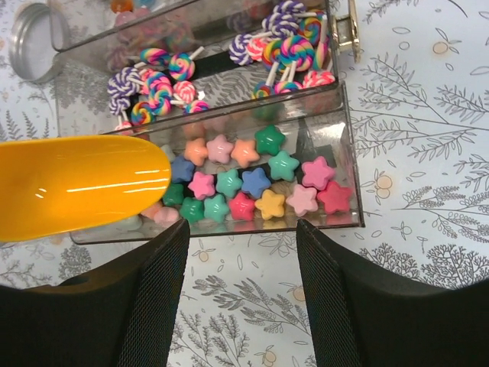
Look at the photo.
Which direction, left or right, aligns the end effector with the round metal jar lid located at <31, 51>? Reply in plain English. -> The lateral correction needed for the round metal jar lid located at <31, 51> is to the left.
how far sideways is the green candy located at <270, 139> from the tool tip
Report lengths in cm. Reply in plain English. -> To be in line with the green candy located at <270, 139>, the fingertips should slide 2.1 cm right.
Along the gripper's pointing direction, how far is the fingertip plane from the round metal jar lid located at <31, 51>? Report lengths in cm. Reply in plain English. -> The approach-axis offset between the TCP and the round metal jar lid located at <31, 51> is 26.6 cm.
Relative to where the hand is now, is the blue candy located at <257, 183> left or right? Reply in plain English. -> Relative to the gripper, the blue candy located at <257, 183> is on the right.
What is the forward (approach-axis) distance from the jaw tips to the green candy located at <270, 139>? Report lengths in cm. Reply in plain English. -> Measured along the approach axis, the fingertips are short of the green candy located at <270, 139> by 9.4 cm.
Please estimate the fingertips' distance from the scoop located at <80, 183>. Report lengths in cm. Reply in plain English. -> The distance separating the scoop located at <80, 183> from the fingertips is 11.9 cm.
